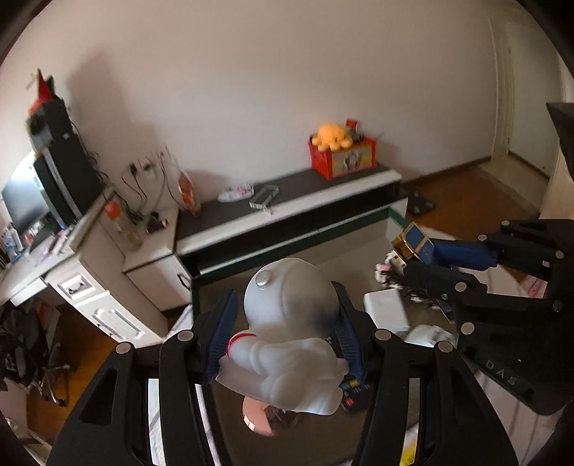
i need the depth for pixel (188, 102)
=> 0.833 meters from the camera.
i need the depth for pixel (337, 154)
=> 1.010 meters from the camera.
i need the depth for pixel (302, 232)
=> 0.989 meters from the camera.
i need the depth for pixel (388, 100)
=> 1.101 meters from the camera.
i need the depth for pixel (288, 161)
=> 1.176 meters from the camera.
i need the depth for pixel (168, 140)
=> 0.904 meters from the camera.
